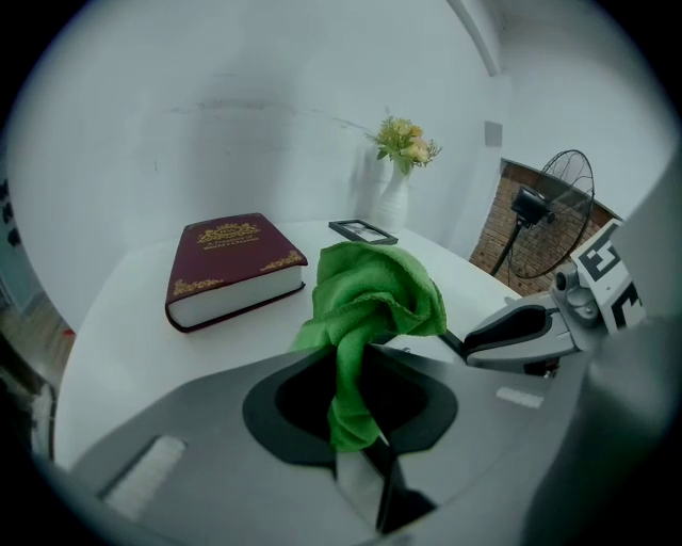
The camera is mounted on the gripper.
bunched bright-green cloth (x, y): (373, 289)
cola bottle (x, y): Not in frame.
